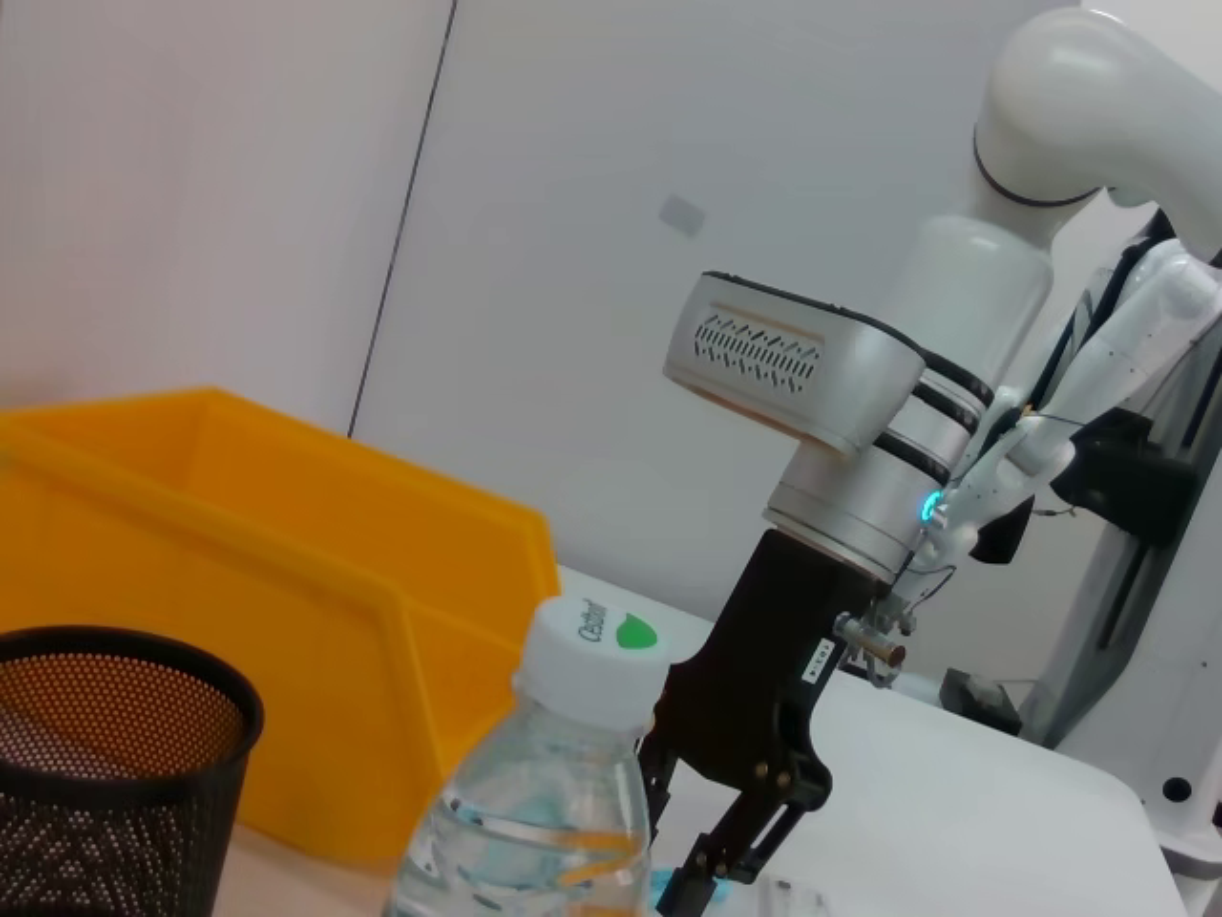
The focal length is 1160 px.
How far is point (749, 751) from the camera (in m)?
0.43
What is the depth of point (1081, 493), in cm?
199.2
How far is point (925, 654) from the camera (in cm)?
259.7
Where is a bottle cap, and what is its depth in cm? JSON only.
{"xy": [596, 660], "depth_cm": 23.8}
